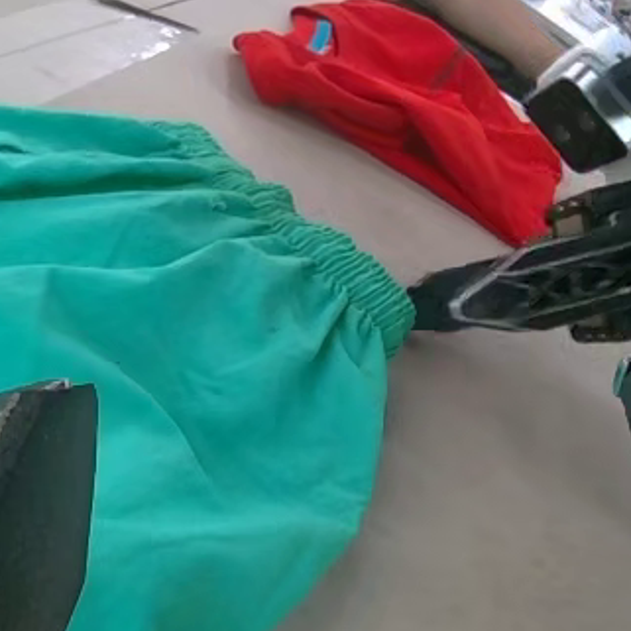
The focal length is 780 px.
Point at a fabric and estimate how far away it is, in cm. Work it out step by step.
Location: (502, 175)
Edge pixels: (291, 28), (557, 182)
Apparent size = sqrt((557 - 291)^2 + (182 - 28)^2) = 307 px
Actual size: about 20.8 cm
Distance from the camera = focal length * actual size / apparent size = 780 * 20.8 / 307 = 52.8 cm
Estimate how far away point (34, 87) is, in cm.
35.6
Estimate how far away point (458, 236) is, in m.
0.44
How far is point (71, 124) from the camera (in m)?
0.28
